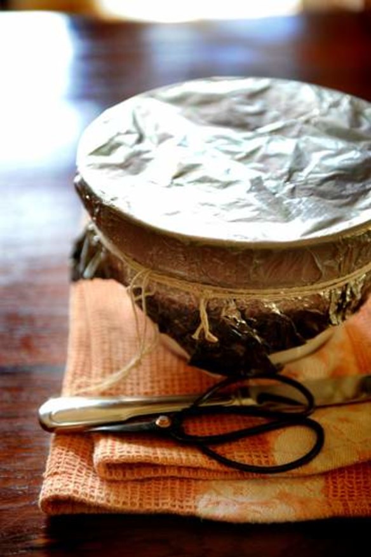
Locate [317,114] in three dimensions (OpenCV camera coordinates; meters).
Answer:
(0.10, -0.13, 0.53)

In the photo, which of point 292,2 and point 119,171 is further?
point 292,2

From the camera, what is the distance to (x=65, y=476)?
16.7 inches

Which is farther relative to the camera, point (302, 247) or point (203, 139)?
point (203, 139)

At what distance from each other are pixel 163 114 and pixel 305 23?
0.61 metres

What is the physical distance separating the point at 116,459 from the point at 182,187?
0.58 feet

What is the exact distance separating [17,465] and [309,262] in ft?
0.76

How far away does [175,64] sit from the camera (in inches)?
36.7

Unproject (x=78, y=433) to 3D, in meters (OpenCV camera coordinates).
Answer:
(-0.07, 0.10, 0.45)

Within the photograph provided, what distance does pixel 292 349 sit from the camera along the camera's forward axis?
0.48 meters

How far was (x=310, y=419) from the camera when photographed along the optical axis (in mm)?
453

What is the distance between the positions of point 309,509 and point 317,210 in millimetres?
182

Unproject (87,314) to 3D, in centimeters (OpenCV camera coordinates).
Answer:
(-8, 3, 56)

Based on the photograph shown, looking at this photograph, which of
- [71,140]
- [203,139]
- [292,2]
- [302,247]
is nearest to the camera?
[302,247]

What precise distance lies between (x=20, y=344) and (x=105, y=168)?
172 millimetres

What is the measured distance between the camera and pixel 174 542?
40 cm

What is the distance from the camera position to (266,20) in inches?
41.2

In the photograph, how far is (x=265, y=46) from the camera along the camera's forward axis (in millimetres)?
974

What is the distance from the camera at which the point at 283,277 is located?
404 millimetres

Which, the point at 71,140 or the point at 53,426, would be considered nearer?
the point at 53,426

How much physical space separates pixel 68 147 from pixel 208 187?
14.7 inches

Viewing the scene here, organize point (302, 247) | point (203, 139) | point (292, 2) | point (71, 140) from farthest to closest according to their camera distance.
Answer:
point (292, 2) > point (71, 140) > point (203, 139) > point (302, 247)

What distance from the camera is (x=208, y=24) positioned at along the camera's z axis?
1039 mm
